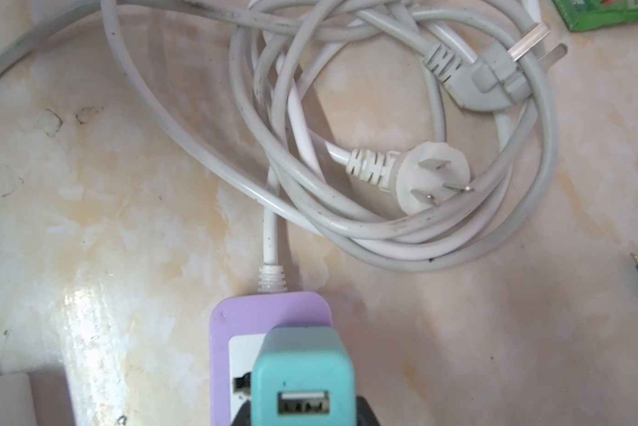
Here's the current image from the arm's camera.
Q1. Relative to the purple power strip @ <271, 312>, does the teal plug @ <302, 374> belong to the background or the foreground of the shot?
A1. the foreground

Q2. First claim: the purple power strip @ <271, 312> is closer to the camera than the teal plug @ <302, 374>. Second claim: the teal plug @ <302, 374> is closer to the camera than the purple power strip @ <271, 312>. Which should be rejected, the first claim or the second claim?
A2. the first claim

